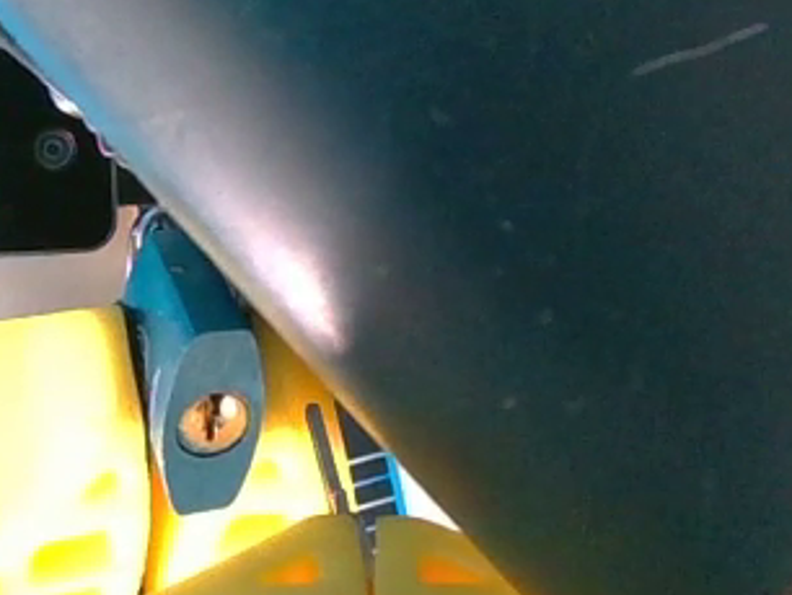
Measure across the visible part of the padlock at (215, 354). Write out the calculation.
Actual span ≈ 1.3 cm
Opposite edges: (145, 367), (257, 347)
Span in the image = √((257 − 145)² + (367 − 347)²) = 114 px
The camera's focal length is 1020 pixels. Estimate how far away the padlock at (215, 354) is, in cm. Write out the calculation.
Depth = focal length × actual span / span in the image = 1020 × 1.3 / 114 = 11.6 cm
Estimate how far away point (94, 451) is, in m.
0.118
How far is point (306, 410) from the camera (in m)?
0.133
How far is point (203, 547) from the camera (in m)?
0.131
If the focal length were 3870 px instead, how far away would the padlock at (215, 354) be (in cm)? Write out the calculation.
Depth = focal length × actual span / span in the image = 3870 × 1.3 / 114 = 44.1 cm
